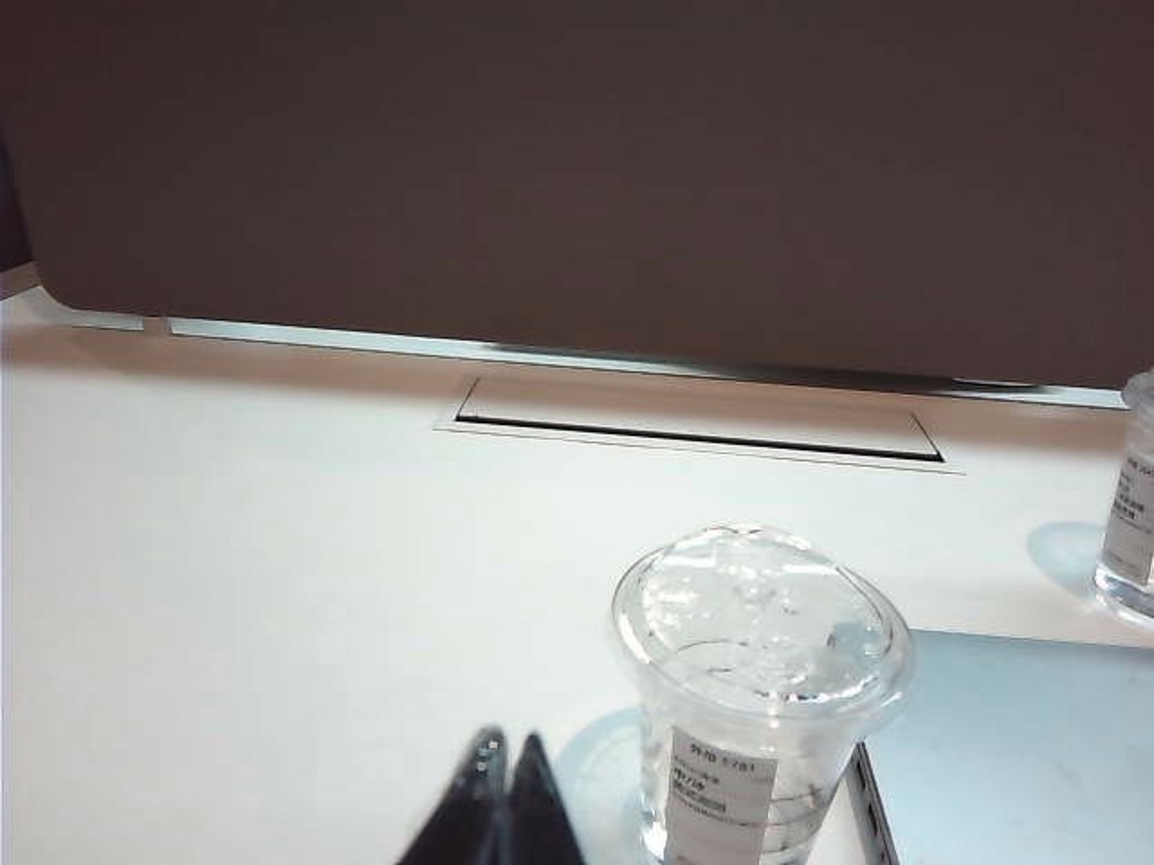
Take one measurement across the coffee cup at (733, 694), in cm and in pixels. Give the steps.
Physical size ≈ 7.5 cm
Edge pixels: (641, 694), (902, 694)
Size in pixels = 902 − 641 = 261 px
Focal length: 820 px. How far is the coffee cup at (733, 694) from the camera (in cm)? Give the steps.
Depth = focal length × physical size ÷ size in pixels = 820 × 7.5 ÷ 261 = 23.6 cm
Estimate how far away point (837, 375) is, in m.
0.75
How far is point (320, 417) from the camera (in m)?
0.64
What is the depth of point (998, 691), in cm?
36.9
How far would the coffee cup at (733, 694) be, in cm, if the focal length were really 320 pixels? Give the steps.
Depth = focal length × physical size ÷ size in pixels = 320 × 7.5 ÷ 261 = 9.2 cm
